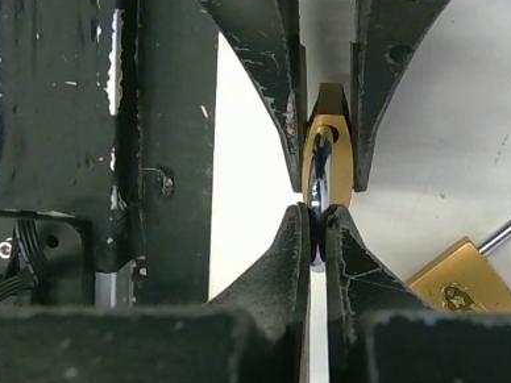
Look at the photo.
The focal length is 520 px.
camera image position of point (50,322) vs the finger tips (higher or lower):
lower
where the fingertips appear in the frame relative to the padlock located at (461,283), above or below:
above
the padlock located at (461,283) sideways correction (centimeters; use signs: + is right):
6.0
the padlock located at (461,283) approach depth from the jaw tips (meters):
0.016
